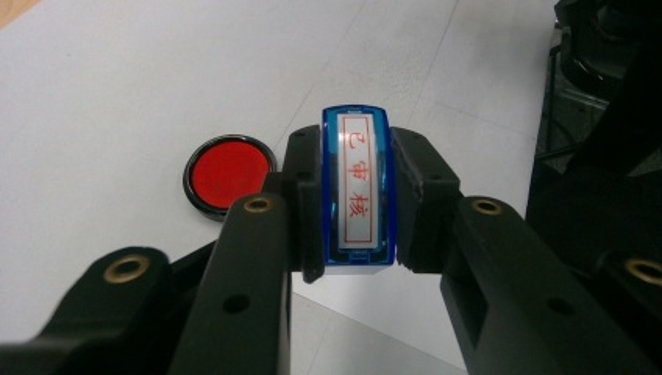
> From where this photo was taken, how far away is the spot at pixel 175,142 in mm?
~272 mm
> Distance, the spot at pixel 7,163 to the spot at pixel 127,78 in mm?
~111 mm
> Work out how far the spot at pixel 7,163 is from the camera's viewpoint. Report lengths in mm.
~258 mm
